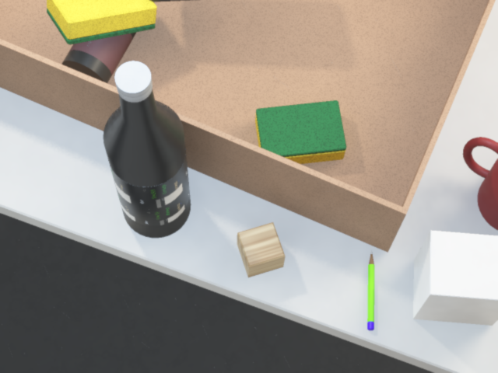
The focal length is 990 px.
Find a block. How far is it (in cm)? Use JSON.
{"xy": [261, 249], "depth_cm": 104.5}
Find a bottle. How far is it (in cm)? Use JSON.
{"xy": [147, 156], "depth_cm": 90.4}
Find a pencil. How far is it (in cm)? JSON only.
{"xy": [370, 294], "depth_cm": 106.4}
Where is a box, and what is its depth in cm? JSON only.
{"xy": [457, 278], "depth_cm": 97.9}
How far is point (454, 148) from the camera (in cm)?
113.8
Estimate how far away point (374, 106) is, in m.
1.153
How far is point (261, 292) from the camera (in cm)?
106.9
